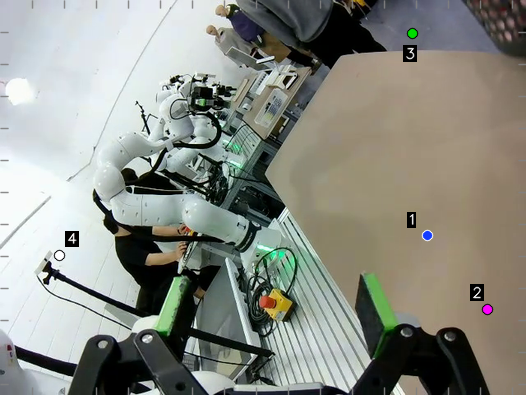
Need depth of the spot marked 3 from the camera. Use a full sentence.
The picture puts the spot marked 3 at a depth of 2.25 m.
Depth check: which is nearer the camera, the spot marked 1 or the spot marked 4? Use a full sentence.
Between the spot marked 4 and the spot marked 1, the nearer to the camera turns out to be the spot marked 1.
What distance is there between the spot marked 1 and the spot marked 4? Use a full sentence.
The actual distance between the spot marked 1 and the spot marked 4 is close to 3.00 m.
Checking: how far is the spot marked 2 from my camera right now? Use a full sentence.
The estimated depth of the spot marked 2 from the camera is 0.29 m.
